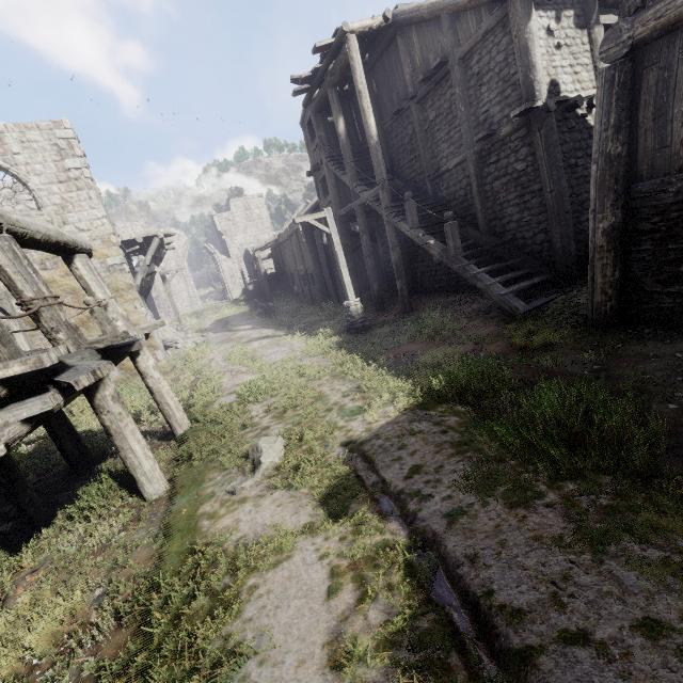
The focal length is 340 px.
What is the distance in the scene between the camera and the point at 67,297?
14.8m

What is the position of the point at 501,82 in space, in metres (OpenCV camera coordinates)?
(4.64, -7.53, 9.94)

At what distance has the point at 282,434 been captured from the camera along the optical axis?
6227 millimetres

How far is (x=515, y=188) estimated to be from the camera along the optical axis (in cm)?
1049

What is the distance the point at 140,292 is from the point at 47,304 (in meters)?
13.9

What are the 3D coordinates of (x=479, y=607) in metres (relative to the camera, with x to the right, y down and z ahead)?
(1.01, 1.95, 2.50)

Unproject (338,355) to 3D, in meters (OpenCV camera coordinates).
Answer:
(-0.08, 0.42, 9.95)

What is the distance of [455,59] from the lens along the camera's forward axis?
1098 centimetres

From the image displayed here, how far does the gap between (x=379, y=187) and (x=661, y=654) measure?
1368cm

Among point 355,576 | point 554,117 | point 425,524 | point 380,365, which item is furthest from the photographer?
point 554,117

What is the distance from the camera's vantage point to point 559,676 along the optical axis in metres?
2.01

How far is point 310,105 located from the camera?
17047mm

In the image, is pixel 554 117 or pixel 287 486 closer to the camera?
pixel 287 486

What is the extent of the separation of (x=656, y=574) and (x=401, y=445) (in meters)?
2.84

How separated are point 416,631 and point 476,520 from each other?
1.14 metres

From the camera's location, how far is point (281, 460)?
5.28 m

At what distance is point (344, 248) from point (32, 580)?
16.1 meters

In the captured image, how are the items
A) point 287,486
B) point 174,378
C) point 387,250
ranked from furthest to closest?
1. point 387,250
2. point 174,378
3. point 287,486

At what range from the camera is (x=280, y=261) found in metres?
32.6

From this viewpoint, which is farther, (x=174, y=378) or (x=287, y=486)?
(x=174, y=378)

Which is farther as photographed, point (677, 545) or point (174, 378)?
point (174, 378)

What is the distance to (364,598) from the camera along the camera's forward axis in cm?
281

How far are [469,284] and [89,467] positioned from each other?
13249 mm
